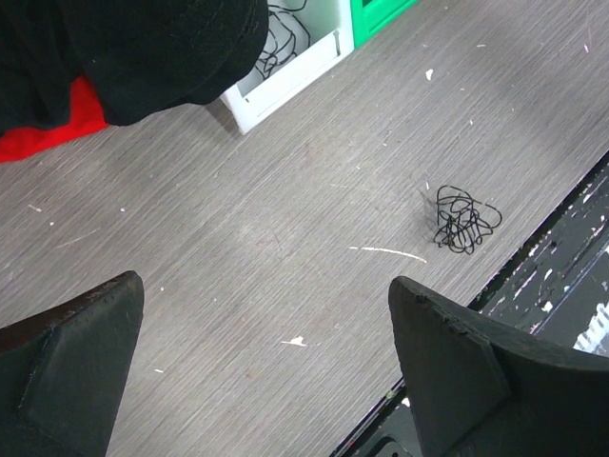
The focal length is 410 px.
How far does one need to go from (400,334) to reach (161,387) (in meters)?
0.270

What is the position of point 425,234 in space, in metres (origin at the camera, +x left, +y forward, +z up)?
(-0.115, 0.403, -0.006)

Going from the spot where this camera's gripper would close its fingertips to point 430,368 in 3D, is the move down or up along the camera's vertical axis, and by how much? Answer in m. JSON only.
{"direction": "down", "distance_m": 0.019}

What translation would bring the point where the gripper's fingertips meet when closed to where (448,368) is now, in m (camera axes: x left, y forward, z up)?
(-0.049, -0.047, -0.015)

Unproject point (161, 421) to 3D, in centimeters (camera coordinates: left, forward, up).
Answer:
(12.2, 33.7, -16.4)

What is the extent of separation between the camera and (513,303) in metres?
0.429

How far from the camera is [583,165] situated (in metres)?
0.452

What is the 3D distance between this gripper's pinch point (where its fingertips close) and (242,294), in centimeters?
21.5

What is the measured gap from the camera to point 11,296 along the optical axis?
306mm

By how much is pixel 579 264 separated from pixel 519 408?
0.450 m

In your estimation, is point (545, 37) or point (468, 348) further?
point (545, 37)

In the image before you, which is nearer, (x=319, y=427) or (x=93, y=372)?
(x=93, y=372)

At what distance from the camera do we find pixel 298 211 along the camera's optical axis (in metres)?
0.369

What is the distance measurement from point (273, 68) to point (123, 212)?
0.583 feet

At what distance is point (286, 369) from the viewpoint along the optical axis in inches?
14.45

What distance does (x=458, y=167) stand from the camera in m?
0.412

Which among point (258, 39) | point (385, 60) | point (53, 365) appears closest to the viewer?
point (53, 365)

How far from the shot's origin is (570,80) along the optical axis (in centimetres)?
44.7

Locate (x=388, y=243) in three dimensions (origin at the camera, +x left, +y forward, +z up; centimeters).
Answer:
(-7.8, 39.2, -1.4)

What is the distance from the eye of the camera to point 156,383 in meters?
0.336

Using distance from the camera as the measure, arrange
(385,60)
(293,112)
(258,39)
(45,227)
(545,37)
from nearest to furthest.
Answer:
(258,39)
(45,227)
(293,112)
(385,60)
(545,37)

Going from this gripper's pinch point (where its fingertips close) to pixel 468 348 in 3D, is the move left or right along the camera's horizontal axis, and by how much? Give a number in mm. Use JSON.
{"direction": "right", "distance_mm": 50}

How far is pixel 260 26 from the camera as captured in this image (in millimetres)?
131

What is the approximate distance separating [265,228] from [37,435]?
28.7 centimetres

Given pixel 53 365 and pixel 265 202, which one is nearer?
pixel 53 365

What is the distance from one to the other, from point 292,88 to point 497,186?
9.13 inches

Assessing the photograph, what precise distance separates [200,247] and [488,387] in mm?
291
